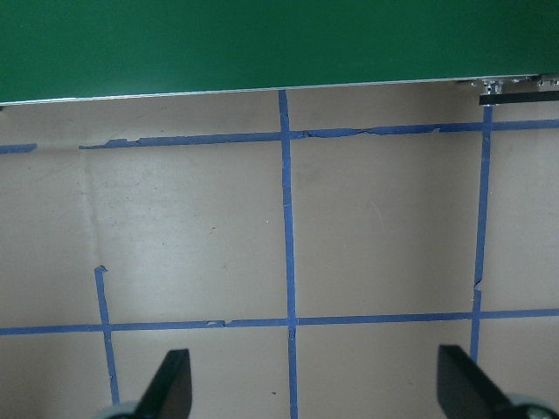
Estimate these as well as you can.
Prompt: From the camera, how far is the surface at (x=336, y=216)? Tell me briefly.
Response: I'd say 19.7 in.

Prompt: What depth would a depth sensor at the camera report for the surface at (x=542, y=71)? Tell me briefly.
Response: It's 15.5 in away.

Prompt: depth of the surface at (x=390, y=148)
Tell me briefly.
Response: The depth is 19.0 in.

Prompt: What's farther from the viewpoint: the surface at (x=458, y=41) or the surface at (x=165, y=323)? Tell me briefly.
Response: I think the surface at (x=165, y=323).

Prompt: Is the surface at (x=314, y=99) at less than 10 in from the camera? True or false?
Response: False.

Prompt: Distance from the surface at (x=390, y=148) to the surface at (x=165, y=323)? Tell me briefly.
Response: Roughly 14.3 in in a straight line.

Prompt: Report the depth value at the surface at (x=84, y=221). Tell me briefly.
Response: Close to 19.9 in.

